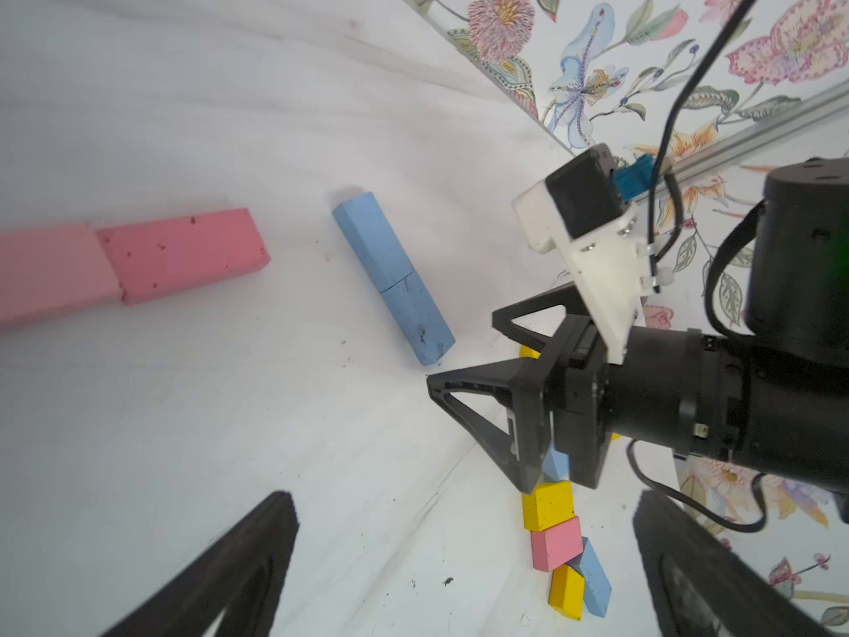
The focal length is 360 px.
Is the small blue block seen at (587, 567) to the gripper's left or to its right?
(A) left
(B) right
B
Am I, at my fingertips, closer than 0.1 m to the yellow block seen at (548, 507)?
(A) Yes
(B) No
B
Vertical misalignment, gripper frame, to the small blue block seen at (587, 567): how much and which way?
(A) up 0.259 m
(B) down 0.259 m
B
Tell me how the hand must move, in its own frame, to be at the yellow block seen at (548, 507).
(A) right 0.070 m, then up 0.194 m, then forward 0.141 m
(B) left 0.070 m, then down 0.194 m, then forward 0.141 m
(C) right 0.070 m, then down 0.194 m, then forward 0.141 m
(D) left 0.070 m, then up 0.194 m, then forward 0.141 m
C
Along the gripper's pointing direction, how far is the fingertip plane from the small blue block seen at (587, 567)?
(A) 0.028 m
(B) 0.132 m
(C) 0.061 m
B
